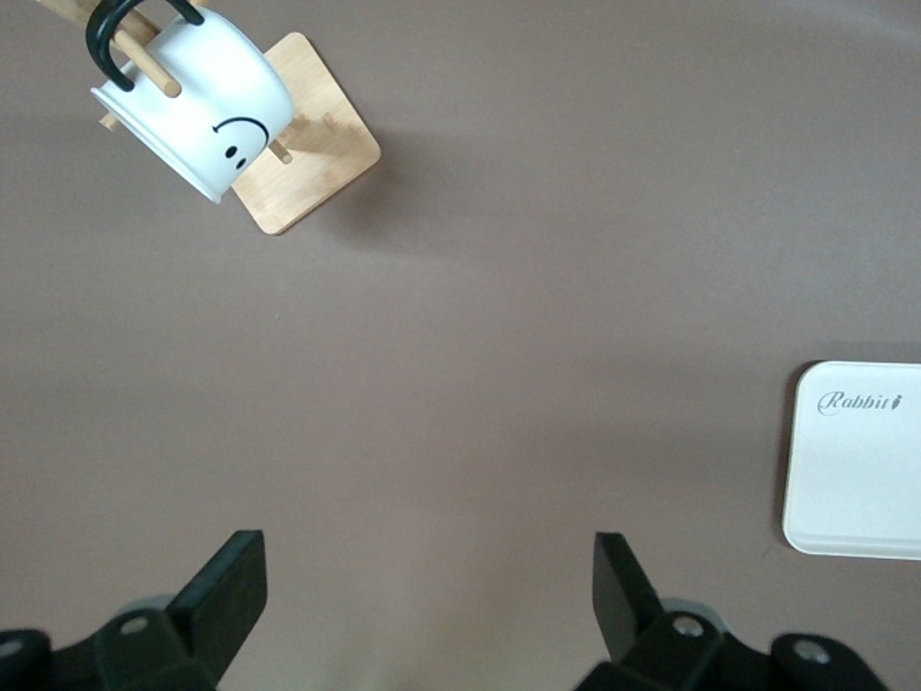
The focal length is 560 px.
By how much should the gripper move forward to bring its tips level with the cup?
=> 20.2cm
Teleop check — nudging the hand 10cm forward, would it still be short of the handle at (97, 36)? Reply YES or NO.
=> YES
What planar nudge makes the fingers point straight at the cup?
=> left: 13.4cm, then up: 20.1cm
Does reaching the handle at (97, 36) mean moving the hand left or right?
=> left
